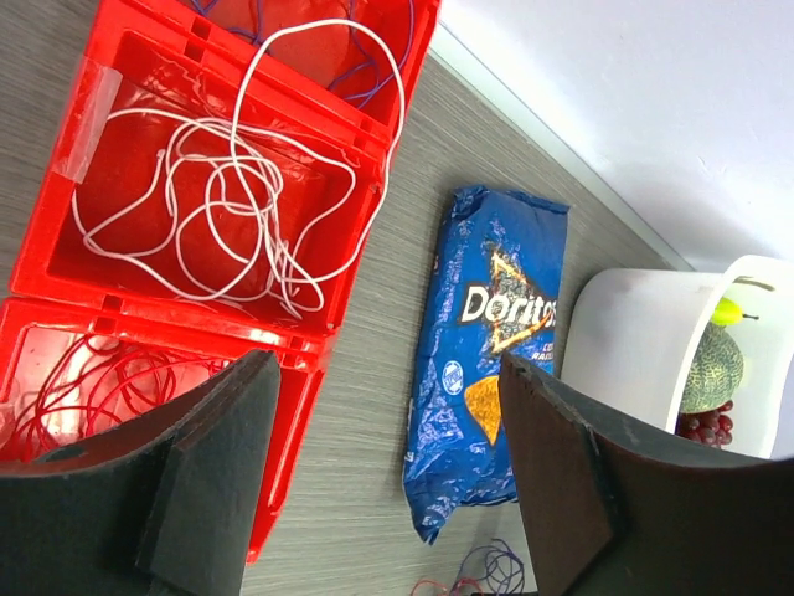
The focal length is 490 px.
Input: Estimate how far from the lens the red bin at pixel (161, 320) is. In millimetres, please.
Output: 215
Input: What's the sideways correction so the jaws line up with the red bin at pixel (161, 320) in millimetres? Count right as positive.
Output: -101
